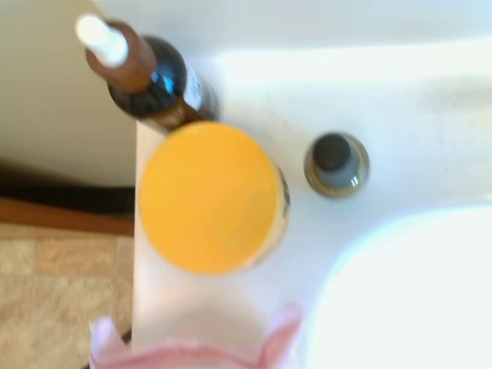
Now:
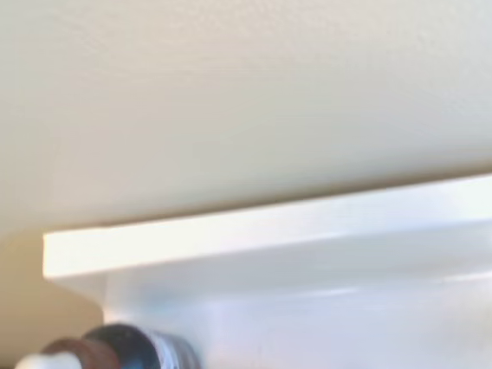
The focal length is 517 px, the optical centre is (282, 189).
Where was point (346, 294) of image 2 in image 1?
[347, 53]
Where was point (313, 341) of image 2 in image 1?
[315, 91]
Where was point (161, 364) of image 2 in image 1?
[187, 73]
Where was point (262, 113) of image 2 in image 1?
out of view
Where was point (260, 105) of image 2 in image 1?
out of view
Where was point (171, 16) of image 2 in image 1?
out of view
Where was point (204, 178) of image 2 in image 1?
out of view
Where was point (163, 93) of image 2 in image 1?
out of view
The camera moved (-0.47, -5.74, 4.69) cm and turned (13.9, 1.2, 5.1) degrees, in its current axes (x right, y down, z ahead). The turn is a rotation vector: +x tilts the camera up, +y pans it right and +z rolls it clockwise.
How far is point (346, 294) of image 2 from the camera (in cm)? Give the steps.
Match in image 1: (347, 53)
Lens distortion: small
Corrected for the turn = (347, 53) rotated by (-13.9, -1.2, -5.1) degrees = (328, 177)
Disparity in y = 177 − 294 = -117 px
Pixels from centre = 177 − 189 = -12 px
Depth = (focal length × move down − pixels from centre × move ahead) ÷ disparity = (517 × (-5.74) − (-12) × 4.69) ÷ (-117) = (-2967.58 − (-56.28)) ÷ (-117) = -2911.3 ÷ (-117) = 24.9 cm
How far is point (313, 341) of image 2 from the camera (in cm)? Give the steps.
Match in image 1: (315, 91)
Lens distortion: small
Corrected for the turn = (315, 91) rotated by (-13.9, -1.2, -5.1) degrees = (301, 215)
Disparity in y = 215 − 341 = -126 px
Pixels from centre = 215 − 189 = 26 px
Depth = (focal length × move down − pixels from centre × move ahead) ÷ disparity = (517 × (-5.74) − 26 × 4.69) ÷ (-126) = (-2967.58 − 121.94) ÷ (-126) = -3089.52 ÷ (-126) = 24.5 cm
